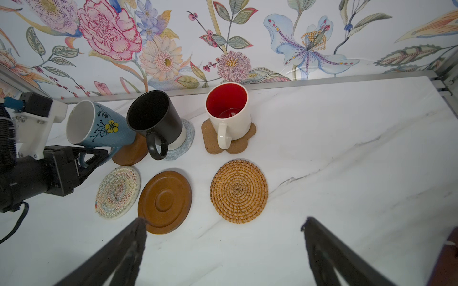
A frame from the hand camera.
### For someone looking through this camera's viewfinder, is the bare dark brown coaster at x=131, y=154 on their left or right?
left

### Of the two sideways gaps around the light blue mug at x=97, y=127, is the gap to the left border the larger one?
no

